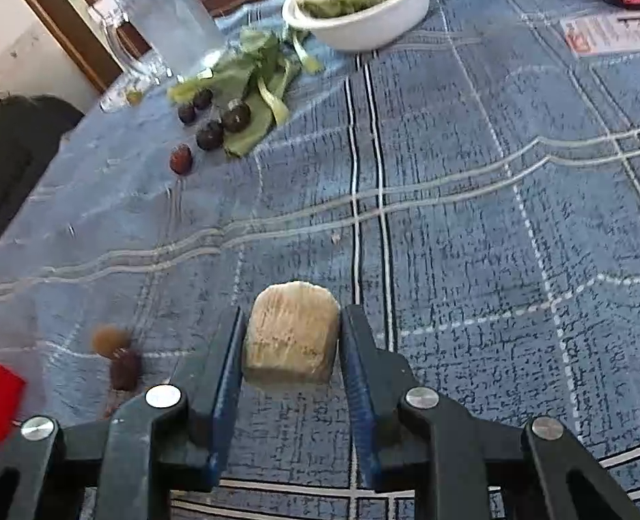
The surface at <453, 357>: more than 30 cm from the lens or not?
No.
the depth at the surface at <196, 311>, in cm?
Maybe 24.0 cm.
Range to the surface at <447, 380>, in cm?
Somewhere near 15.9 cm.
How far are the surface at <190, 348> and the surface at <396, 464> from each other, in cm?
Roughly 17.9 cm.
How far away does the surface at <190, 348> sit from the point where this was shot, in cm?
Roughly 22.5 cm from the viewpoint.
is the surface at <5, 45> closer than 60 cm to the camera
No.
